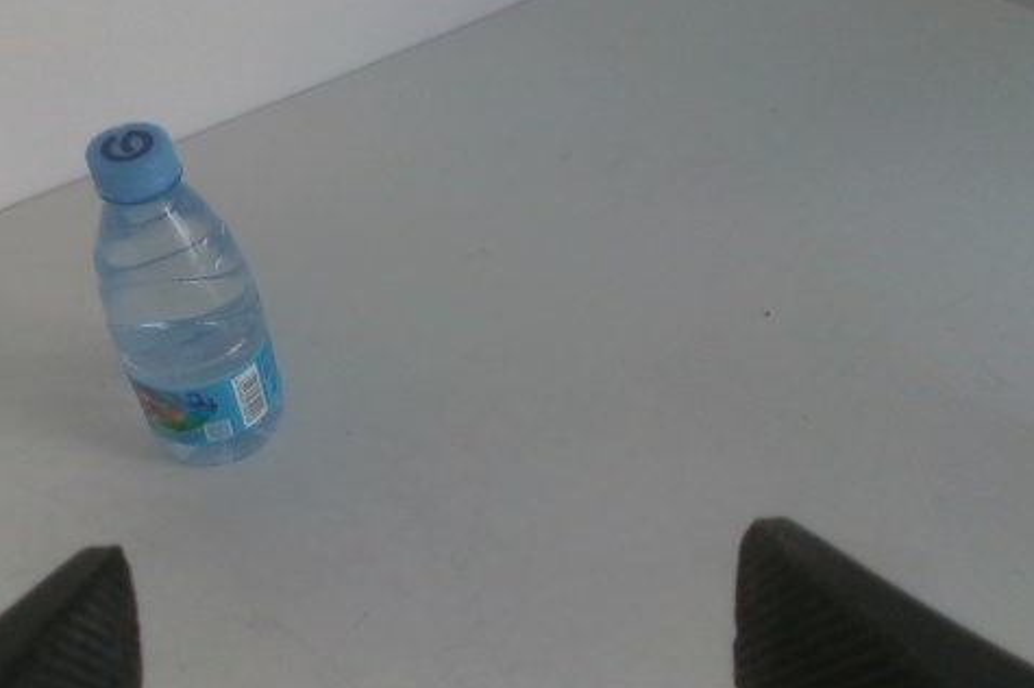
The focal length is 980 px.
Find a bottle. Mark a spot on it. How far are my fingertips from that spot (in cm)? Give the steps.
Where the fingertips would meet: at (449, 606), depth ≈ 11.9 cm
Bottle: at (181, 299), depth ≈ 39.8 cm
Ahead = object depth − fingertip depth = 39.8 − 11.9 = 27.9 cm
Right of the fingertips ≈ -9.9 cm
Down from the fingertips ≈ -5.1 cm
Straight-line distance = √(ahead² + right² + down²) = √(27.9² + (-9.9)² + (-5.1)²) = 30.0 cm
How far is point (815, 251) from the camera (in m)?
0.538
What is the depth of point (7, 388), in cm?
51.8
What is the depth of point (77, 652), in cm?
9.7
